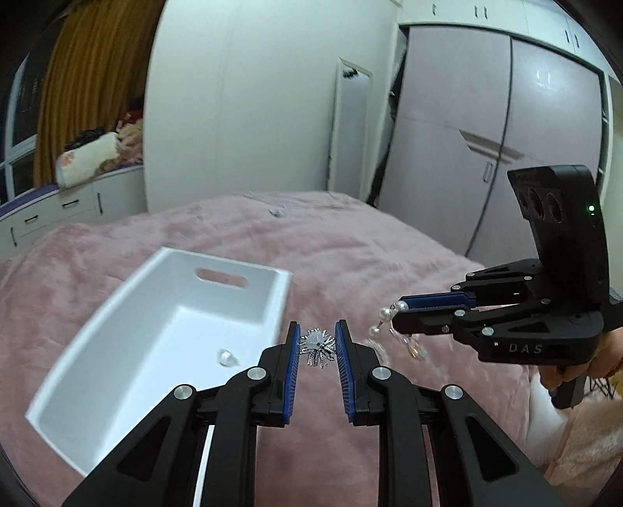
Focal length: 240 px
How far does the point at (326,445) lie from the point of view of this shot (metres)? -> Roughly 0.200 m.
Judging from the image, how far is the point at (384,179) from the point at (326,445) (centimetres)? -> Best guess: 203.0 cm.
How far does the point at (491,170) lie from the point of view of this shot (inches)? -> Somewhere near 46.0 in.
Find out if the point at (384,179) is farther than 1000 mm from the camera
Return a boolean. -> true
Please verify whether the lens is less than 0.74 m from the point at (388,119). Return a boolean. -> false
